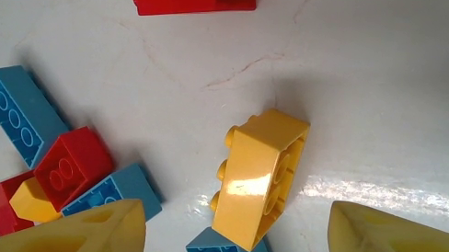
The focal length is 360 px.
From the tips of the fingers, how far forward along the approach axis is the yellow lego at (x=257, y=174) (inches)?
Answer: 1.4
